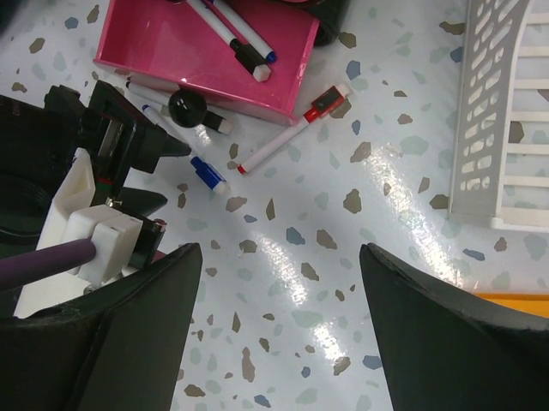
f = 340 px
the spot at (254, 312) depth from viewpoint:
0.296 m.
the spot at (425, 337) depth value:
0.083 m.
the spot at (384, 83) depth (from camera):
0.268 m.
the spot at (430, 232) depth from viewpoint:
0.264 m.
distance camera to the spot at (340, 366):
0.281 m.
